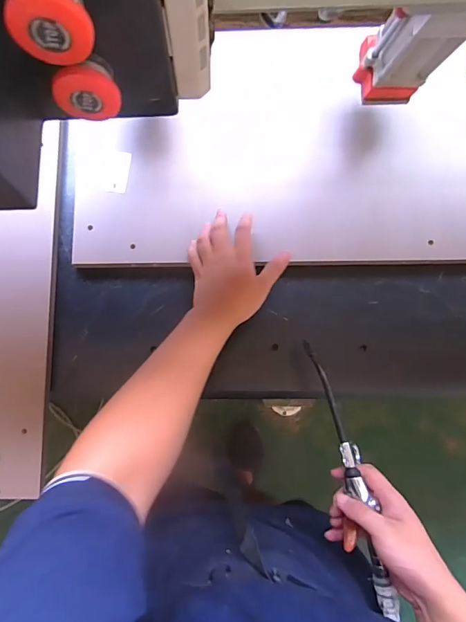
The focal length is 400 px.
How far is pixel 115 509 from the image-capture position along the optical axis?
28.3 cm

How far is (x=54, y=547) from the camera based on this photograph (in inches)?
9.76

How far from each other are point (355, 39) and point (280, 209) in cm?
26.6

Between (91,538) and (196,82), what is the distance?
12.34 inches

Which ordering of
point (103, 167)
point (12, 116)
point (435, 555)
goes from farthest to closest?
point (103, 167) → point (435, 555) → point (12, 116)

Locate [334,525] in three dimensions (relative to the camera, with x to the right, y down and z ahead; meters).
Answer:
(0.119, 0.255, 0.462)

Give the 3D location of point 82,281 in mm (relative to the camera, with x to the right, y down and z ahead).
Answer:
(-222, -42, 576)

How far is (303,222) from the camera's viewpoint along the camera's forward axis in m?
0.585

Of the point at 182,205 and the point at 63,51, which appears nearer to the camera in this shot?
the point at 63,51

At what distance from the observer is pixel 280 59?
0.638m

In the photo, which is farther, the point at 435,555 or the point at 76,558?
the point at 435,555

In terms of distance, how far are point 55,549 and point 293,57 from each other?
695 mm

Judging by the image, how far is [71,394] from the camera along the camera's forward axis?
1.751 ft

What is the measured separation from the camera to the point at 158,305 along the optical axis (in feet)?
1.872

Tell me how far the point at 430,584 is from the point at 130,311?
0.470m

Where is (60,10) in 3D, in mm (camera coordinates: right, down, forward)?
(-82, -141, 193)

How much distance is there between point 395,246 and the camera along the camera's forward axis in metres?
0.571

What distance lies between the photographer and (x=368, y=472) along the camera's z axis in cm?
45.5

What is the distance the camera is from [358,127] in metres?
0.608

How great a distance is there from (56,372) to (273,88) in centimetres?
53.4

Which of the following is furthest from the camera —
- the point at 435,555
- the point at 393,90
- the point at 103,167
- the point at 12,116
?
the point at 103,167

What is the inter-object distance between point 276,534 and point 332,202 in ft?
1.516

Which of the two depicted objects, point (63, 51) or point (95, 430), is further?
point (95, 430)
